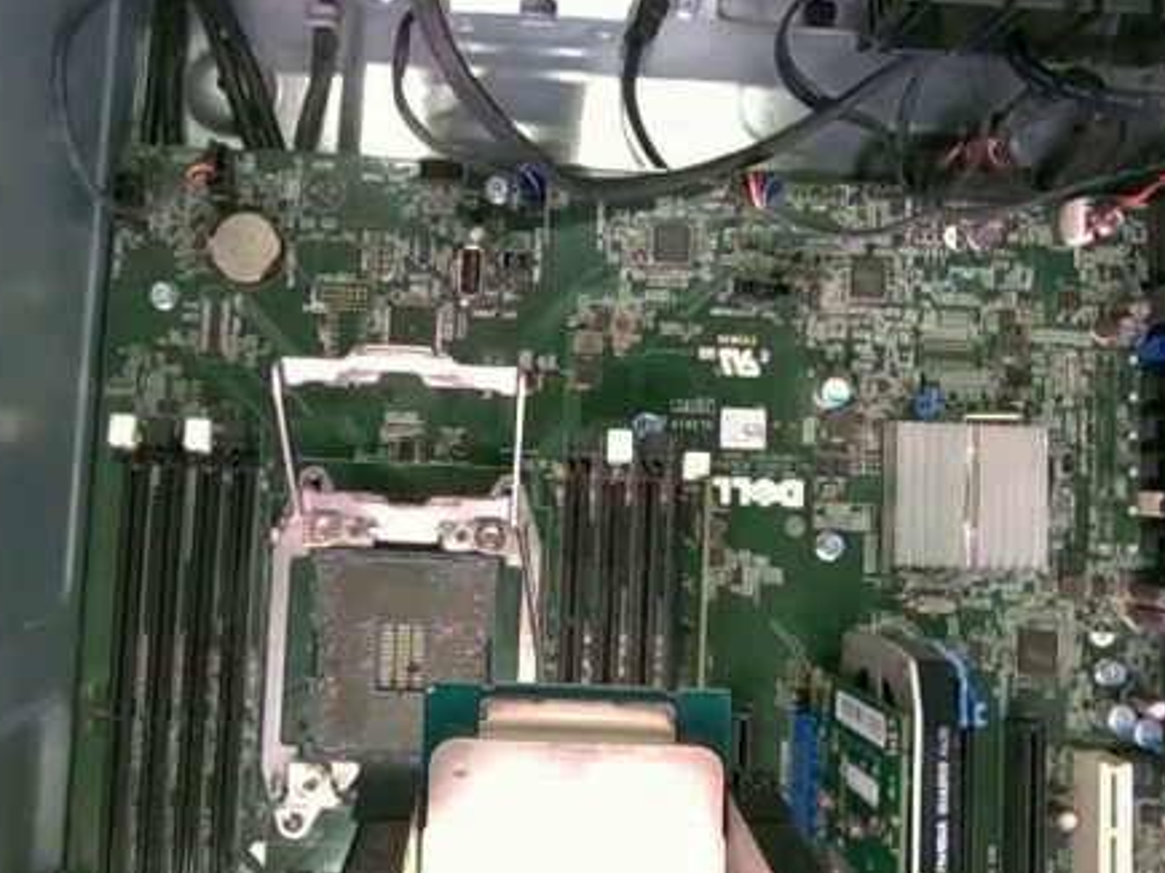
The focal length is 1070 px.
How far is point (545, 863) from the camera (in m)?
0.148
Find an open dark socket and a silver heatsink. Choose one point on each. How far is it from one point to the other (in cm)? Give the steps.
Open dark socket: pixel (389, 646), depth ≈ 29.7 cm
Silver heatsink: pixel (965, 491), depth ≈ 29.7 cm
Gap in the image plane ≈ 16.7 cm
Depth gap = 29.7 - 29.7 = 0.0 cm
Straight-line distance = √(gap in the image plane² + depth gap²) = √(16.7² + 0.0²) = 16.7 cm
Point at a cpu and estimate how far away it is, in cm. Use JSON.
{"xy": [571, 858], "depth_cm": 14.8}
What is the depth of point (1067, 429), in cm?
30.9
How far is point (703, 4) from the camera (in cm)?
33.0
